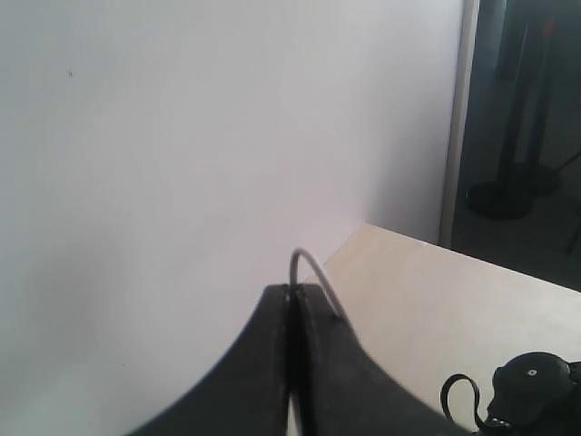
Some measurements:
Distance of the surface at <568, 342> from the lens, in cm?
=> 75.9 cm
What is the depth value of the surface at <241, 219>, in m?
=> 0.686 m
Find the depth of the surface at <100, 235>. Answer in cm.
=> 49.5 cm
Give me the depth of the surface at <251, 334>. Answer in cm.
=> 8.8 cm
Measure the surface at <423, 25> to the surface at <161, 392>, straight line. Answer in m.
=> 0.914 m
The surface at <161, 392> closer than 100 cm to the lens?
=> yes
